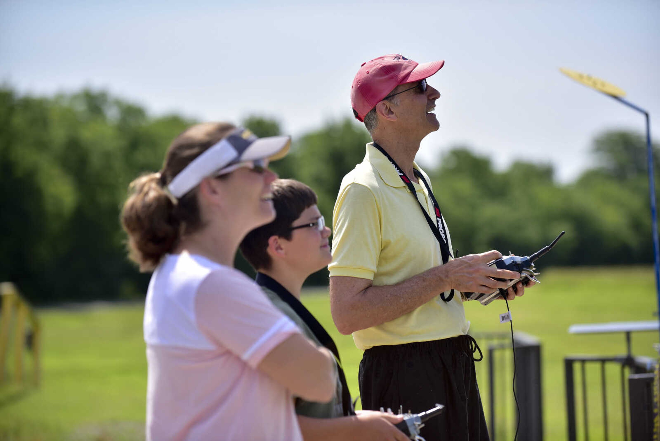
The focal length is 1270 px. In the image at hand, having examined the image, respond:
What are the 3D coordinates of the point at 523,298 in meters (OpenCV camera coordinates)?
(9.83, 3.93, 64.31)

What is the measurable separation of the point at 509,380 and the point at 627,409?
7635 millimetres

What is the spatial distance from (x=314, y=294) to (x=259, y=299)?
6314cm

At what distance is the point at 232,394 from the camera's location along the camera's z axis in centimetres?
318

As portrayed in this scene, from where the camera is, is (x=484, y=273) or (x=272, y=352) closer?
(x=272, y=352)

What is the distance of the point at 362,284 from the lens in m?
5.08

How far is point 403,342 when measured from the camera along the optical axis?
5.16m

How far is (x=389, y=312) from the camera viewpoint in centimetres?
500

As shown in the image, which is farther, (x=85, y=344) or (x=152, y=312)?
(x=85, y=344)

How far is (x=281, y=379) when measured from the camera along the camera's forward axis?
10.4ft

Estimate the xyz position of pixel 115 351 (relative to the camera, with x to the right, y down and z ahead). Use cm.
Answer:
(-585, 355, 3447)

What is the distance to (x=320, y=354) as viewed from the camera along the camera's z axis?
3297 mm

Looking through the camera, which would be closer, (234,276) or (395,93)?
(234,276)

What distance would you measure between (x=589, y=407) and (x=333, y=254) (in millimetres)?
15770

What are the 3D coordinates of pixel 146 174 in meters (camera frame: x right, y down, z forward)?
(-0.54, -0.13, 3.70)

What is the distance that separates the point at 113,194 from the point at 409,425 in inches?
2798

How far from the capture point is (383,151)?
571 cm

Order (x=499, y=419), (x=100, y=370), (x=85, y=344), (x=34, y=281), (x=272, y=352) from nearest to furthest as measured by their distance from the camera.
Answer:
1. (x=272, y=352)
2. (x=499, y=419)
3. (x=100, y=370)
4. (x=85, y=344)
5. (x=34, y=281)

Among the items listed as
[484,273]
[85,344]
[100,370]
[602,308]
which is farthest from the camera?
[602,308]

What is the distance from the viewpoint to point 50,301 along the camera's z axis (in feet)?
215

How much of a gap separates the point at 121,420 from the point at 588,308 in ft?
125

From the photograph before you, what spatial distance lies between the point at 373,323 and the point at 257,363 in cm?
192

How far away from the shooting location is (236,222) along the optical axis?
3.43m
